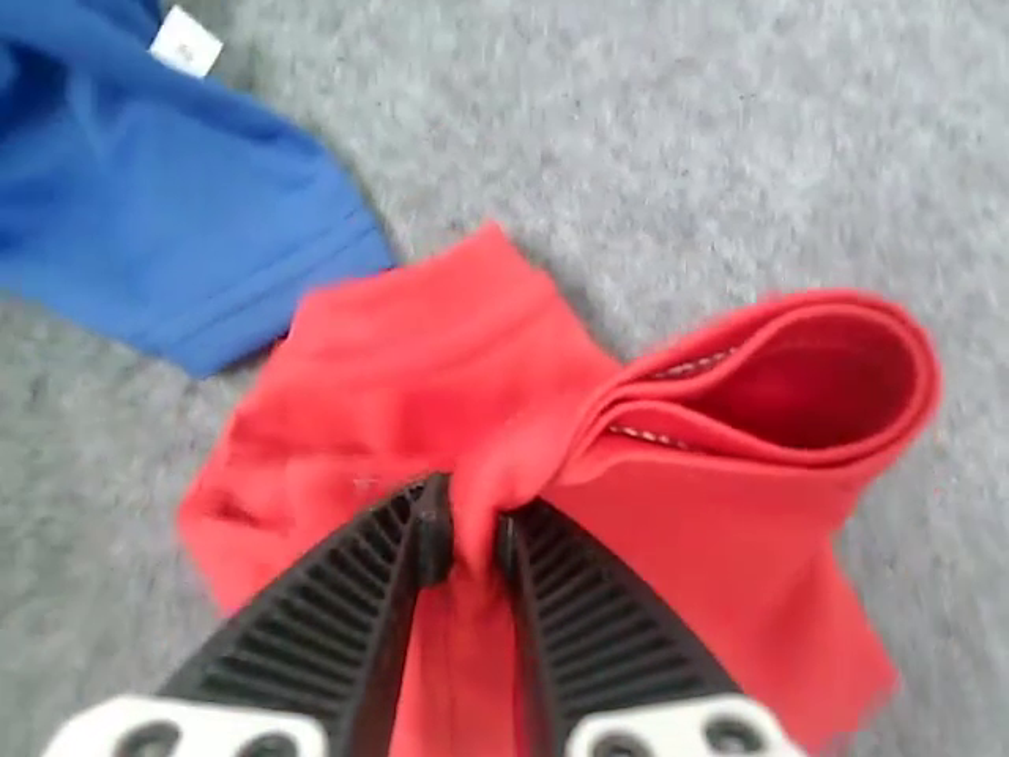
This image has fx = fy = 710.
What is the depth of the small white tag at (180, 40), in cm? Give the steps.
Real size ≈ 1.7 cm
Edge pixels: (160, 29), (215, 60)
Apparent size = √((215 − 160)² + (60 − 29)²) = 63 px
Distance from the camera = focal length × real size / apparent size = 710 × 1.7 / 63 = 19.2 cm
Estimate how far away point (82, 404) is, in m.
0.192
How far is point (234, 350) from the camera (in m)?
0.186
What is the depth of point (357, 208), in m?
0.196
